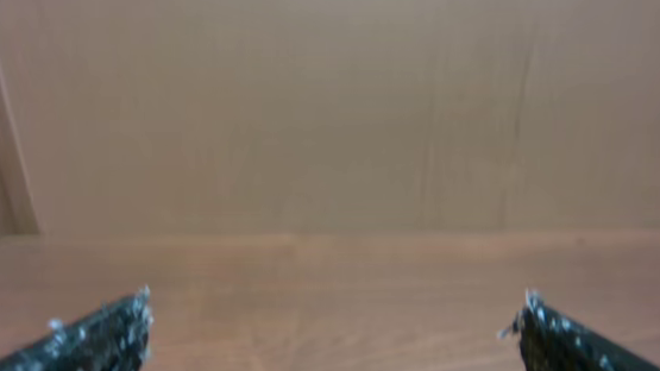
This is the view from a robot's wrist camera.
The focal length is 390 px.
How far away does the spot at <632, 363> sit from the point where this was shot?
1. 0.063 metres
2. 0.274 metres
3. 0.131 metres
1

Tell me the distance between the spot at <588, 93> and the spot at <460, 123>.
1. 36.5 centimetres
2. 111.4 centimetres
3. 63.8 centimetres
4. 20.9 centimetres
4

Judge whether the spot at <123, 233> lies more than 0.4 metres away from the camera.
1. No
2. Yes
2

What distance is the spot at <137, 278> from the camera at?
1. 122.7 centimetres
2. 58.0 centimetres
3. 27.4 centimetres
2

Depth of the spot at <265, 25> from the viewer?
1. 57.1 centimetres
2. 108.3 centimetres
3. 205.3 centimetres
1

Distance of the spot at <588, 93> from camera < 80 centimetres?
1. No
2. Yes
2

